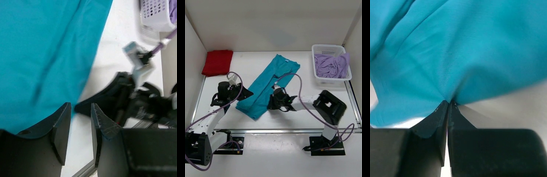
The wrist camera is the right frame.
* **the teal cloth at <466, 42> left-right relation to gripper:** right
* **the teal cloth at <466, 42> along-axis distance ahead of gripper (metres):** 0.03
